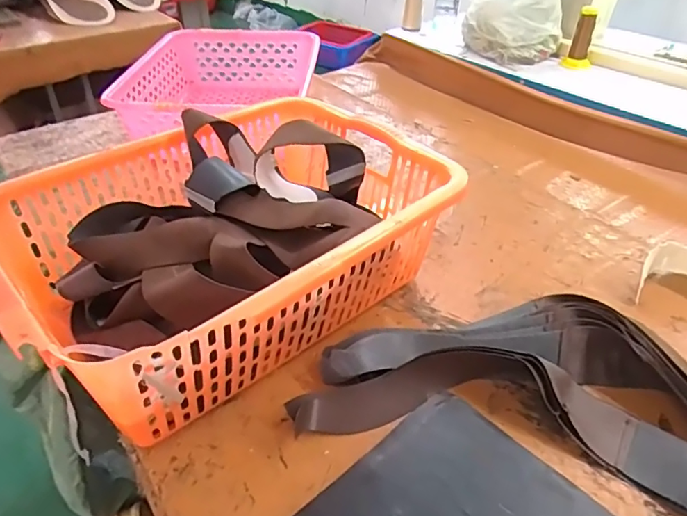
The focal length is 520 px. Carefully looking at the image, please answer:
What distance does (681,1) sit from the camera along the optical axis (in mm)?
1985

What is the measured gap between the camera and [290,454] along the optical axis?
1.546 feet

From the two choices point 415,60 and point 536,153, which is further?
point 415,60

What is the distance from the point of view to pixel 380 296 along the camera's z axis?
0.607 metres

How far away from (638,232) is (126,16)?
1535 mm

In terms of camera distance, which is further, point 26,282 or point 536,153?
point 536,153

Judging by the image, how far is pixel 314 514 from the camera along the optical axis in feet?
1.343

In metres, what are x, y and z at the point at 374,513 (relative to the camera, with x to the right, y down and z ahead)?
(0.024, 0.201, 0.412)

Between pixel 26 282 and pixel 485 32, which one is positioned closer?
pixel 26 282

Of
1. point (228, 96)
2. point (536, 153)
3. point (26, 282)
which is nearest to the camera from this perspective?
point (26, 282)

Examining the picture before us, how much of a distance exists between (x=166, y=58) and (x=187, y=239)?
2.198 ft

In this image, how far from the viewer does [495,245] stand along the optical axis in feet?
2.366

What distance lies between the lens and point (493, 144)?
1.008 m

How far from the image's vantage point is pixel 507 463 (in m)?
0.449

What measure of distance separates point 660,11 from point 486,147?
1576 mm

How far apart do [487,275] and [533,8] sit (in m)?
0.710

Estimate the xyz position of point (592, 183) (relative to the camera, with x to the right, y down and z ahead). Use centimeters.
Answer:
(43.0, -12.8, 91.0)

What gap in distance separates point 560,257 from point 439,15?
928 mm

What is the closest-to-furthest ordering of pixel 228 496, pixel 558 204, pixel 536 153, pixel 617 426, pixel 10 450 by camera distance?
pixel 228 496, pixel 617 426, pixel 558 204, pixel 536 153, pixel 10 450

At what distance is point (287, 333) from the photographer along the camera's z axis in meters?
0.497

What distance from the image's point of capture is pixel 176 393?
43.4 centimetres

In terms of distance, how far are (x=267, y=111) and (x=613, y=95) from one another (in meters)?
0.721

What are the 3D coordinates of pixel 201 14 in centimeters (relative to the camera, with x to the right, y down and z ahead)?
(-55.5, -94.5, 202.9)
